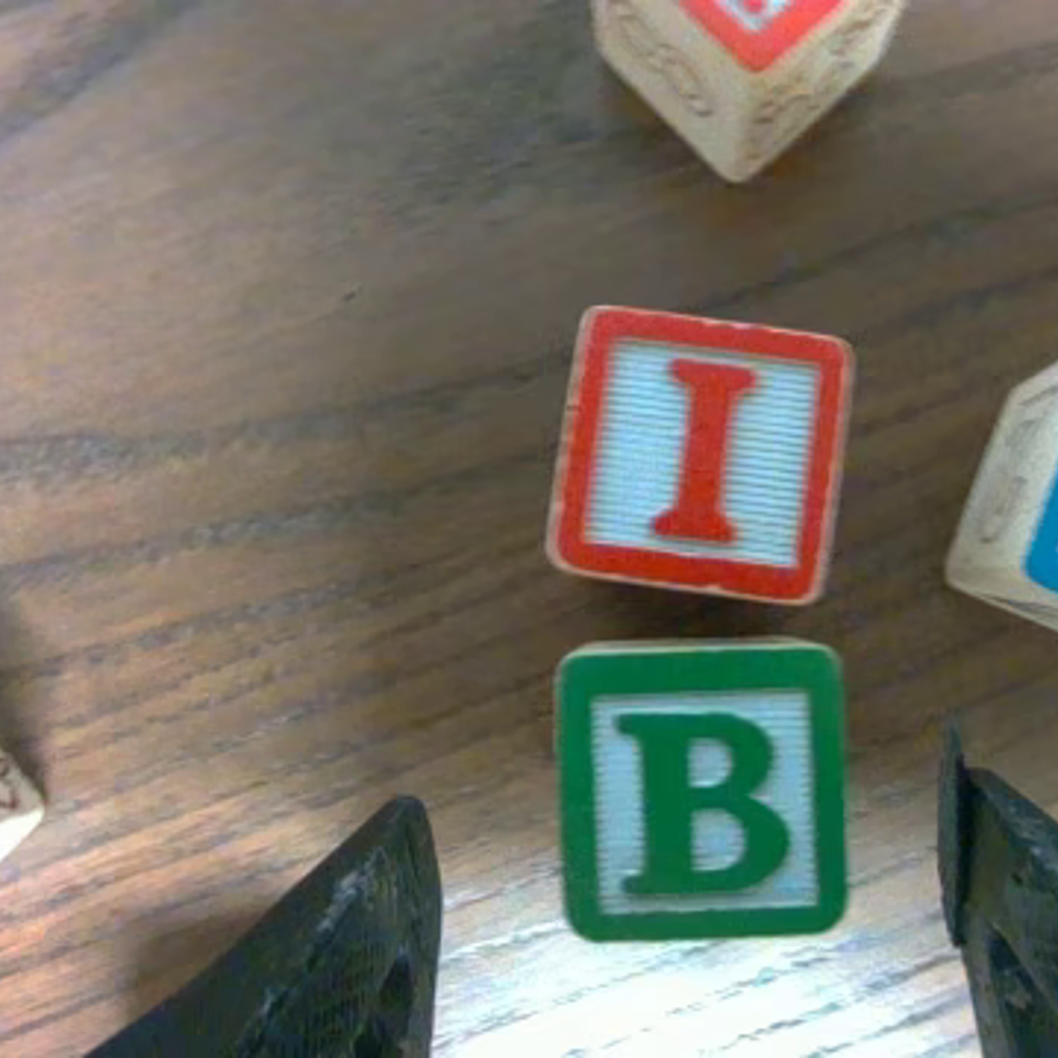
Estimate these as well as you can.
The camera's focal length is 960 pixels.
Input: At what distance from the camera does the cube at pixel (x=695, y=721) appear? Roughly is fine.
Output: Approx. 100 millimetres.
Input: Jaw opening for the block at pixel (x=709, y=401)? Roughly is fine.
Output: Approx. 30 millimetres.
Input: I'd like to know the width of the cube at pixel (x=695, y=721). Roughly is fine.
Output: Approx. 29 millimetres.
